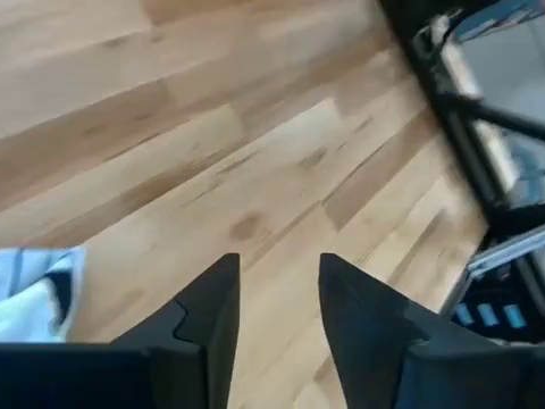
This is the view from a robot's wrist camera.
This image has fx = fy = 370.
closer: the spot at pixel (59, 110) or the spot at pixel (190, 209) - the spot at pixel (59, 110)
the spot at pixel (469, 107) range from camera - 22.4 inches
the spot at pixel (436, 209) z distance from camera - 21.4 inches
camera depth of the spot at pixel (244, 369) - 12.3 inches
